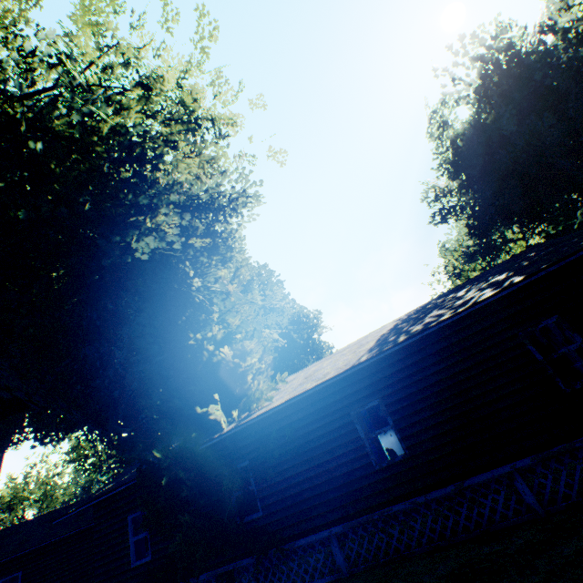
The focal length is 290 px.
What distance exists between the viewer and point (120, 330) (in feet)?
50.7

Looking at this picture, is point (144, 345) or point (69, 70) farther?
point (144, 345)

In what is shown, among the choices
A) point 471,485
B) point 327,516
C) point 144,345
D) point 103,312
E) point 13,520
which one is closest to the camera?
point 471,485

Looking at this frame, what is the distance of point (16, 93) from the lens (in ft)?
24.1

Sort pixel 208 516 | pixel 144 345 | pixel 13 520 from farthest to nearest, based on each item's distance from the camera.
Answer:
1. pixel 13 520
2. pixel 144 345
3. pixel 208 516

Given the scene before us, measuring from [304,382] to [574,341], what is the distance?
35.9 ft

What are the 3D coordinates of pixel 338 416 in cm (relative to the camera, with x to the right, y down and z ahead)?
(145, 387, 900)

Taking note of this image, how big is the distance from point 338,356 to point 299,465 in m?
4.36

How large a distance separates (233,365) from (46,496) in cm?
10673

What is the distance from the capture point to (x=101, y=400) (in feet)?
34.9

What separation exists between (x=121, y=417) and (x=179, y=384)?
4038 mm

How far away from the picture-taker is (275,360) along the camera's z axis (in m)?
29.5

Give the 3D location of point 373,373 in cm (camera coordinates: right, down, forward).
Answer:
(252, 249, 891)

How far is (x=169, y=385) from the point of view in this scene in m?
11.7

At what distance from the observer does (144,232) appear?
915cm

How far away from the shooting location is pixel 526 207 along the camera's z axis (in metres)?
23.6

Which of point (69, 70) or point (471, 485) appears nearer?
point (471, 485)

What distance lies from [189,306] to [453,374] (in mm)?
9384

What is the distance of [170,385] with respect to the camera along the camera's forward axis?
38.6 feet

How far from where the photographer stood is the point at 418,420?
802cm

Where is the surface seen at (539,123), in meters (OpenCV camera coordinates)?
(16.57, -11.22, 19.45)

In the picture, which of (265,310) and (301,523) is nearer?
(301,523)

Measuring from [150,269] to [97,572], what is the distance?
12.0 metres
